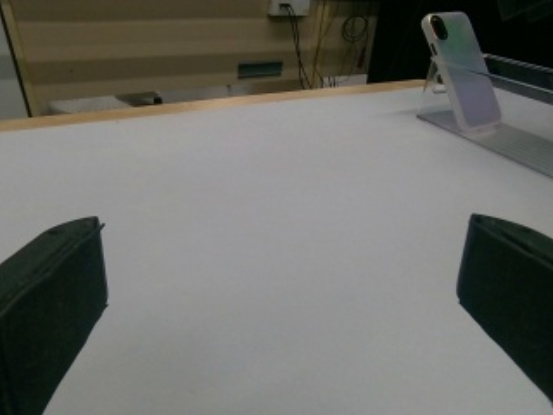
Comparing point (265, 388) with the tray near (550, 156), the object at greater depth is the tray near (550, 156).
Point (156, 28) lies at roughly 131 cm from the camera.
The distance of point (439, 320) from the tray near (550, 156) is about 31 cm.
